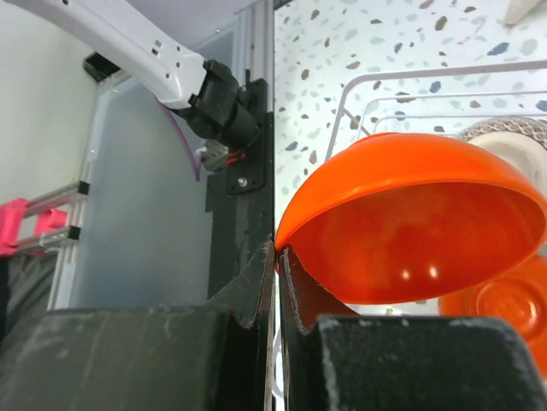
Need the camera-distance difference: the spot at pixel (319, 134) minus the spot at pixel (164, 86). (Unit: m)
0.106 meters, approximately.
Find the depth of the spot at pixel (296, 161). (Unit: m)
The depth is 0.488 meters.
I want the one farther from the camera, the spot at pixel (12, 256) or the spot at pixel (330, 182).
The spot at pixel (12, 256) is the farther one.
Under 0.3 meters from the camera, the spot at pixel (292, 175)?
no
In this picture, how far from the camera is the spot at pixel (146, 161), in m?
Looks like 0.688 meters.
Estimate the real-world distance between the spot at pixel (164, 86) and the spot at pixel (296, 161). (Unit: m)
I'd say 0.202 meters.
